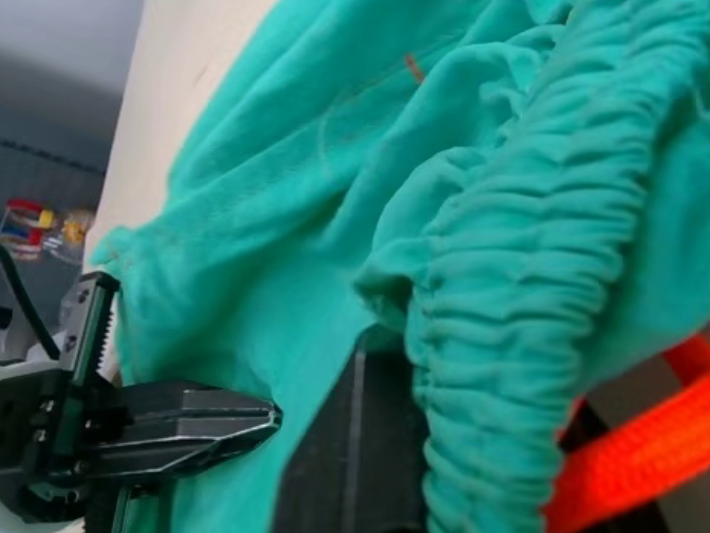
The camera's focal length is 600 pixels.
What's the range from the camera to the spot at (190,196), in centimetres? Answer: Around 16.3 cm.
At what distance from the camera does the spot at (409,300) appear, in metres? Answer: Around 0.074 m.
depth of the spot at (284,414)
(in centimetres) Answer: Around 16.8 cm.
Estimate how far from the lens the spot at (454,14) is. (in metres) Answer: Around 0.125 m.
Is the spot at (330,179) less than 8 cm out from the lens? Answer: No.
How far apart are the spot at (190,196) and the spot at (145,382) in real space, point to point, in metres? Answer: Around 0.076 m.
